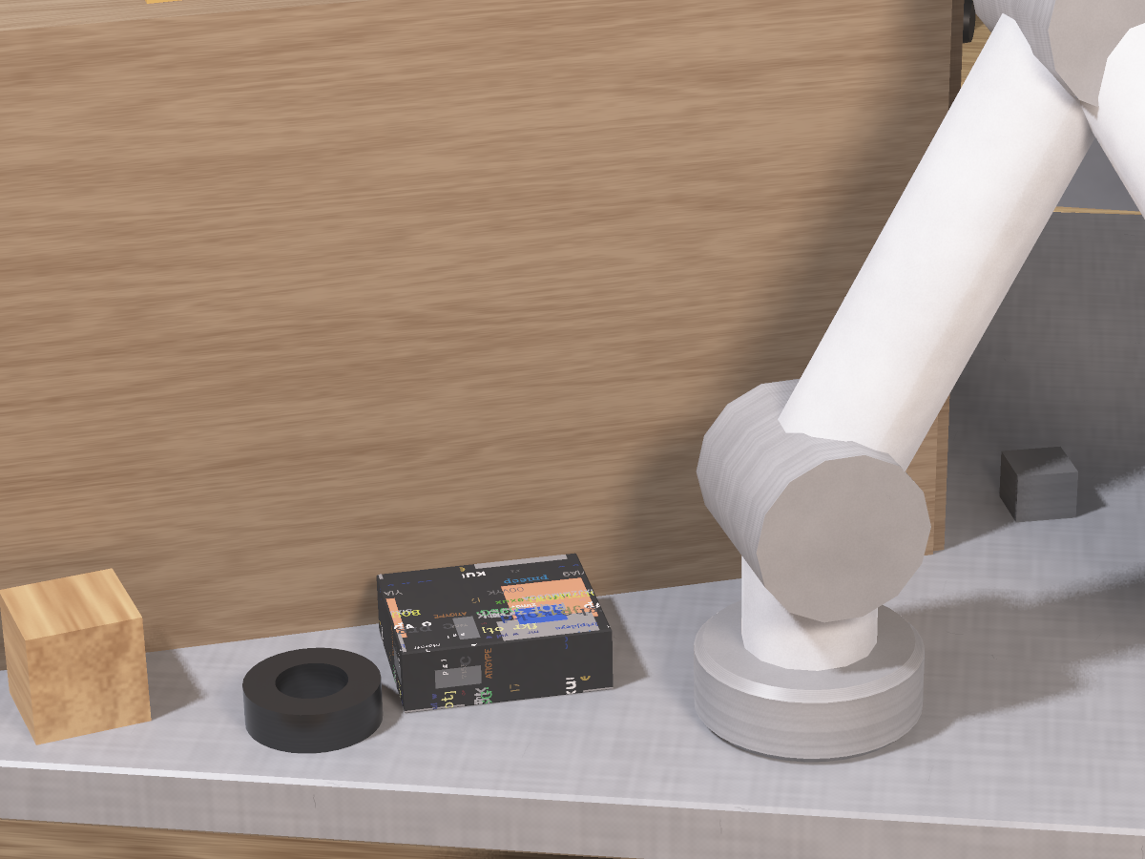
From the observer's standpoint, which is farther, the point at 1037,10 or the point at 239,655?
the point at 239,655

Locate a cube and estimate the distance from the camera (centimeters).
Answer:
(74, 656), 130.1 centimeters

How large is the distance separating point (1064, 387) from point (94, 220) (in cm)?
58.9

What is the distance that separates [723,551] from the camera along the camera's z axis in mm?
1434

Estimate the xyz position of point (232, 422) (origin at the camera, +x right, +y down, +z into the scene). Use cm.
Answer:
(-15.2, -0.3, 134.9)

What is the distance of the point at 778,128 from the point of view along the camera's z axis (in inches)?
53.27

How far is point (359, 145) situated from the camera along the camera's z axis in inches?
51.61

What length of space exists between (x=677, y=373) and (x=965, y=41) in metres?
0.45

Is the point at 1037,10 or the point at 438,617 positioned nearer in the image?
the point at 1037,10

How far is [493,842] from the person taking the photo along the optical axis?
1.28 metres

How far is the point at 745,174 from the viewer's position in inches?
53.48

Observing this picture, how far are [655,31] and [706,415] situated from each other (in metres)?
0.19

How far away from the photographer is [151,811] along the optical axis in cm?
129.6

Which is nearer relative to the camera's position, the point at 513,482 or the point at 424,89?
the point at 424,89

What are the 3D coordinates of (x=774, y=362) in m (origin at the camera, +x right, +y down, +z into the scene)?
(0.094, -0.031, 1.400)

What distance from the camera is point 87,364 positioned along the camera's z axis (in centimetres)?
132.2

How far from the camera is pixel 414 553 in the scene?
4.581 feet

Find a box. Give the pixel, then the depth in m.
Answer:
(493, 633), 1.331 m

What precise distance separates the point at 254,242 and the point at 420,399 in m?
0.11
